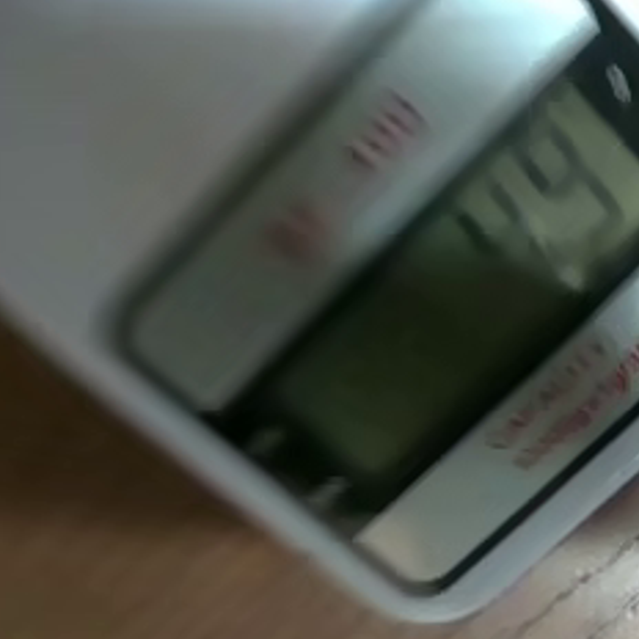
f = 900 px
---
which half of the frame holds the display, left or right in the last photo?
right
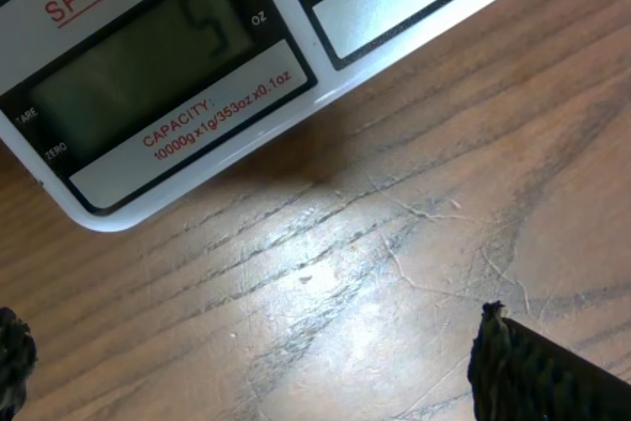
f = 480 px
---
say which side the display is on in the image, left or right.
left
